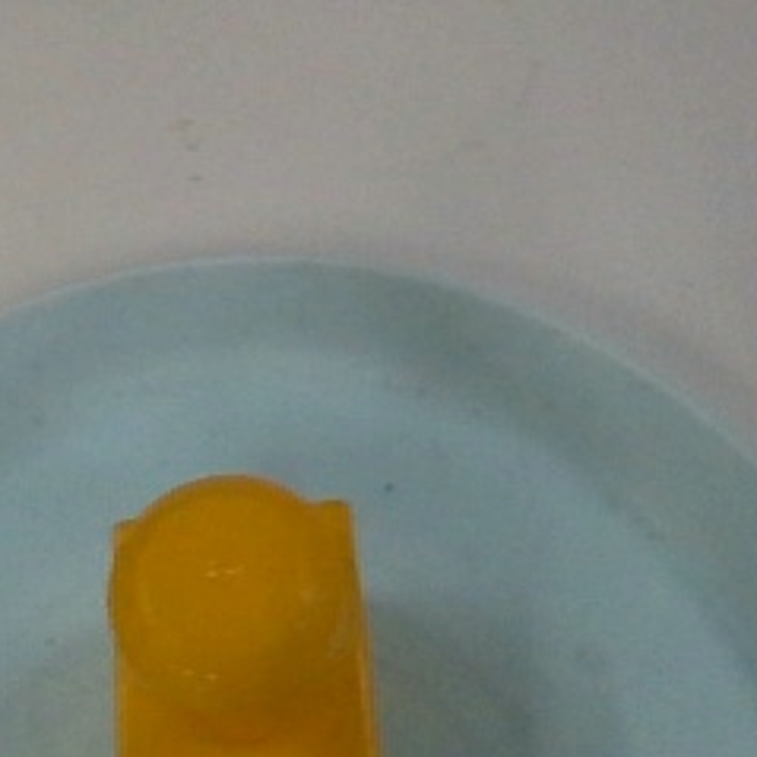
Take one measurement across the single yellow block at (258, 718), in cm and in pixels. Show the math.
True span ≈ 3.0 cm
Edges: (115, 718), (378, 718)
Span in pixels = 378 − 115 = 263 px
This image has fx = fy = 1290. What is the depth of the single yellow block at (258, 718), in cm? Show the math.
Depth = focal length × true span / span in pixels = 1290 × 3.0 / 263 = 14.7 cm
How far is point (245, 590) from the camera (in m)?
0.136
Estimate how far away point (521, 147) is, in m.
0.251
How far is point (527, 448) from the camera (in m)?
0.205
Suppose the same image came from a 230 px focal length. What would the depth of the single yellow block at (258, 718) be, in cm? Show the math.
Depth = focal length × true span / span in pixels = 230 × 3.0 / 263 = 2.6 cm
